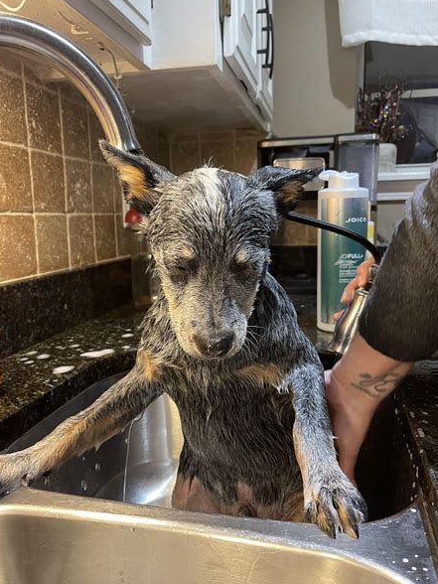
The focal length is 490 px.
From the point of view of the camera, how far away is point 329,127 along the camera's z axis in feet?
7.62

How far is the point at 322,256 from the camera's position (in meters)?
1.22

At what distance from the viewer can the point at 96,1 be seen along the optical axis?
0.79m

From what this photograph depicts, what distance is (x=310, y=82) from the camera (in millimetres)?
2311

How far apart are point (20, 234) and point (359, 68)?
193 centimetres

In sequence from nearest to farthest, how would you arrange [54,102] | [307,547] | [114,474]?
[307,547], [114,474], [54,102]

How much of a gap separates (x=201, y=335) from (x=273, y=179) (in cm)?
25

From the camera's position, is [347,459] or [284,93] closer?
[347,459]

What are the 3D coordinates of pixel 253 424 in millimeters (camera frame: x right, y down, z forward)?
(51, 193, 711)

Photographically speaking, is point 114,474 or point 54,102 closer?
point 114,474

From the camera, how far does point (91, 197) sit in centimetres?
133

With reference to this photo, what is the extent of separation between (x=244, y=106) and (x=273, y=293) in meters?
1.05

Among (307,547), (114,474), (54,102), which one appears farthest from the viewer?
(54,102)

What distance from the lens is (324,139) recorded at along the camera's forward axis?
177 centimetres

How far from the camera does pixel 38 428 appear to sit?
0.77 meters

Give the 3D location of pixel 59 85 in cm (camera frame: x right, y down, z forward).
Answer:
(-39, -50, 117)

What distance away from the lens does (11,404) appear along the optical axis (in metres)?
0.74

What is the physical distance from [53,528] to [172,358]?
254 mm

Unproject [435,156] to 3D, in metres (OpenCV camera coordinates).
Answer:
(1.08, -0.67, 2.41)

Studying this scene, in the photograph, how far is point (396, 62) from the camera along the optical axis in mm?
2405

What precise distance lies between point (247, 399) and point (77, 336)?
0.57m

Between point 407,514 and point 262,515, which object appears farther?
point 262,515

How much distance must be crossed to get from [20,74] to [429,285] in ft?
3.07
